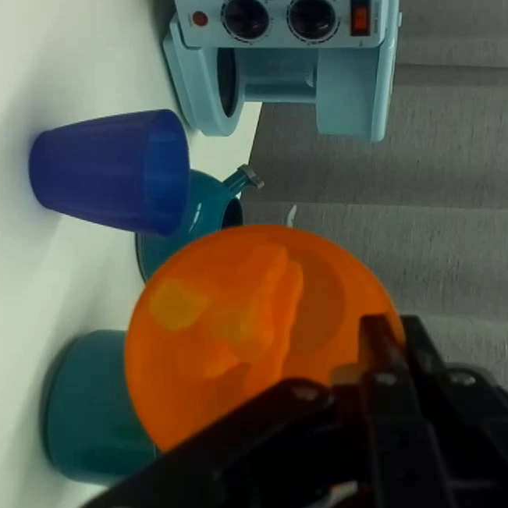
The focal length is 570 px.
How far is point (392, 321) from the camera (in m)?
0.162
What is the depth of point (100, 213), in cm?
34.3
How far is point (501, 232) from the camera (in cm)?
106.3
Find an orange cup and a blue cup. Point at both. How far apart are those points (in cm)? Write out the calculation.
Orange cup: pixel (255, 303), depth ≈ 17.7 cm
Blue cup: pixel (109, 166), depth ≈ 32.7 cm
Gap across the image ≈ 11.5 cm
Depth gap = 32.7 − 17.7 = 15.0 cm
Total distance = √(gap across the image² + depth gap²) = √(11.5² + 15.0²) = 18.9 cm
